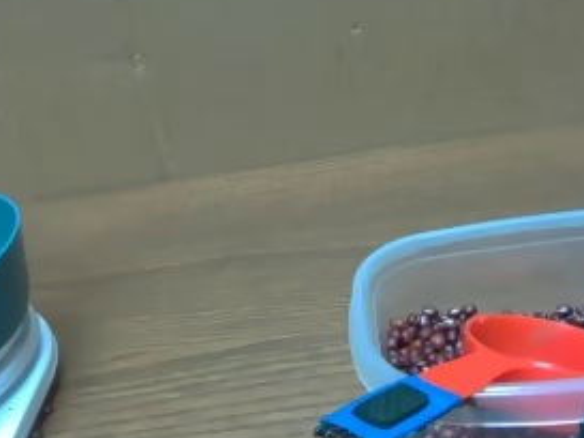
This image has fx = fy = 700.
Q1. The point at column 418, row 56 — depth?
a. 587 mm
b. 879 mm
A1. a.

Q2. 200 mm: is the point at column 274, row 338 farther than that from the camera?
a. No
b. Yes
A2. b.

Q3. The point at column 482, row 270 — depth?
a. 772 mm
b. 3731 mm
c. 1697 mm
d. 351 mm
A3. d.

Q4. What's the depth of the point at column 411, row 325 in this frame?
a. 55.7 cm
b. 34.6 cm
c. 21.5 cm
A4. b.

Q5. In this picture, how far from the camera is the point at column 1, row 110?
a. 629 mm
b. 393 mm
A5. a.

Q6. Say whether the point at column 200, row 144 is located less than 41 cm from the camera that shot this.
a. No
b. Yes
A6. a.

